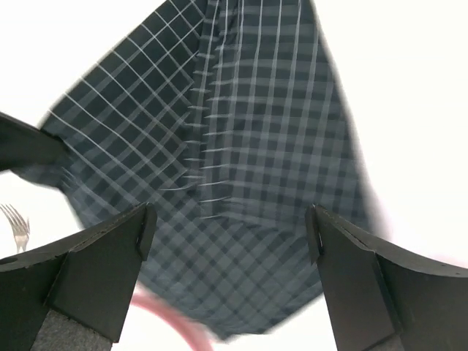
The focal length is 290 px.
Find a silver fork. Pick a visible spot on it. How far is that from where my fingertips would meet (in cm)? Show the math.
Where the fingertips would meet: pixel (229, 210), depth ≈ 14.9 cm
Silver fork: pixel (20, 226), depth ≈ 37.0 cm
Forward = object depth - fingertip depth = 37.0 - 14.9 = 22.1 cm
Right of the fingertips ≈ -28.2 cm
Down from the fingertips ≈ 5.0 cm
Total distance = sqrt(forward^2 + right^2 + down^2) = sqrt(22.1^2 + (-28.2)^2 + 5.0^2) = 36.2 cm
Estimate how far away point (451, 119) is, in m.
0.251
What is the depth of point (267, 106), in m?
0.260
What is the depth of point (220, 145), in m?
0.272
